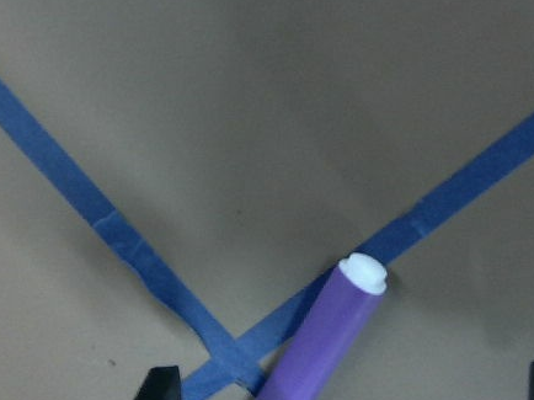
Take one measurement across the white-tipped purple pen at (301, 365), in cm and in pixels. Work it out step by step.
Actual size ≈ 1.4 cm
Edge pixels: (284, 354), (325, 380)
Size in pixels = √((325 − 284)² + (380 − 354)²) = 49 px
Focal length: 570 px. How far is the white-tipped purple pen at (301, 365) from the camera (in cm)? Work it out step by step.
Depth = focal length × actual size / size in pixels = 570 × 1.4 / 49 = 16.3 cm
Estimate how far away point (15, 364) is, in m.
0.18
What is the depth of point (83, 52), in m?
0.16
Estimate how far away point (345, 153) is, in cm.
16.5
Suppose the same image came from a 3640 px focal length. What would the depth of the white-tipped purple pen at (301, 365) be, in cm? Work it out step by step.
Depth = focal length × actual size / size in pixels = 3640 × 1.4 / 49 = 104.0 cm
